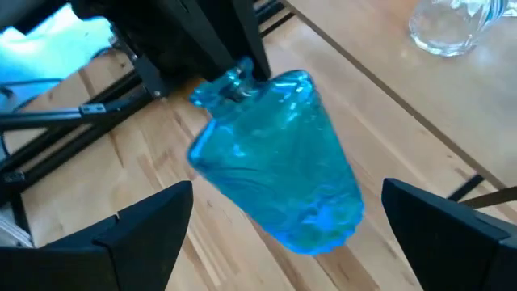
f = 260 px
Looking through the camera, the blue vase is about 10cm away.
Judging by the wrist camera, the tool tip reaches alignment with the blue vase by moving up.
